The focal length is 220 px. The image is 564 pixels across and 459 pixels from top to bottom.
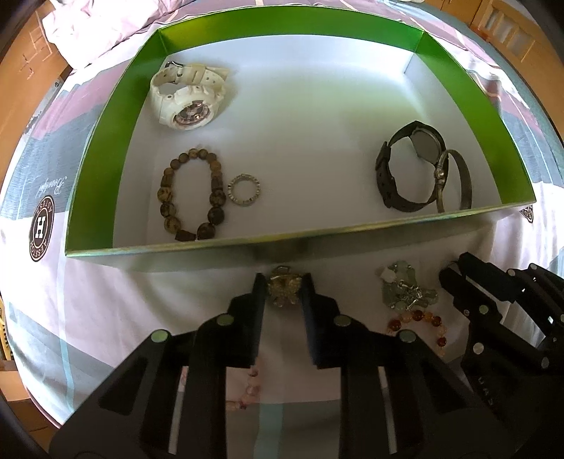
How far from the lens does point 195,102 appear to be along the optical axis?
4.96 inches

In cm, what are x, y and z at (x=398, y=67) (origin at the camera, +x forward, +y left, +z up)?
(18.0, -13.8, 18.6)

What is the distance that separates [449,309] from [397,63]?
0.258 meters

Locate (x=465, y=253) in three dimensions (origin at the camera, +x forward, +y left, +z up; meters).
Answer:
(0.122, -0.141, -0.022)

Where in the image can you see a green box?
[105, 148]

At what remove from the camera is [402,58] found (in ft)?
0.542

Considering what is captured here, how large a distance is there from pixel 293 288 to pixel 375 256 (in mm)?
58

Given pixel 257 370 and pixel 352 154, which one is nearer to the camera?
pixel 257 370

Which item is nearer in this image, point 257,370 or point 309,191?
point 257,370

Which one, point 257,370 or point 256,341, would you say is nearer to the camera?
point 256,341

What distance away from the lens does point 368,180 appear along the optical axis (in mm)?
145

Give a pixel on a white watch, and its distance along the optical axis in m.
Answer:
(186,99), 0.119 m

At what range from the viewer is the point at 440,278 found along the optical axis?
0.404 feet

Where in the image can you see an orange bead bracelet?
[416,319]

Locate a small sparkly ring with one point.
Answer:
(243, 189)

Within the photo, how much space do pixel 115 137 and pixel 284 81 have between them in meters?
0.154

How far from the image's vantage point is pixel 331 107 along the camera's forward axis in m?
0.164

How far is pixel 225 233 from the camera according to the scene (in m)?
0.134

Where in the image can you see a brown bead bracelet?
(192, 197)

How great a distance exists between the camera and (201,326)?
0.072m

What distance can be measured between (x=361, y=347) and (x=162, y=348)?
69 millimetres

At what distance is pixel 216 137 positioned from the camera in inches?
6.08

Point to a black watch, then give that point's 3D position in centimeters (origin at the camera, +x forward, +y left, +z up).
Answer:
(409,169), at (14.9, -10.2, 4.4)
